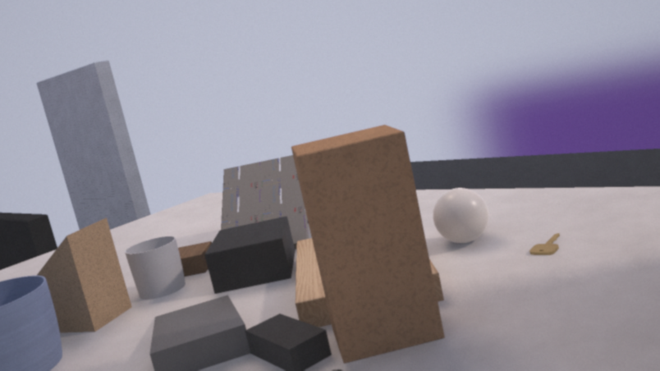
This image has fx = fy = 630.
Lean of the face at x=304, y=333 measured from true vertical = 90 deg
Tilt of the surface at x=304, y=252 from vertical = 90 deg
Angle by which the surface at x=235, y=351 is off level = 90 deg
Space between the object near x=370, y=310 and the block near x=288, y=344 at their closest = 0.6 centimetres
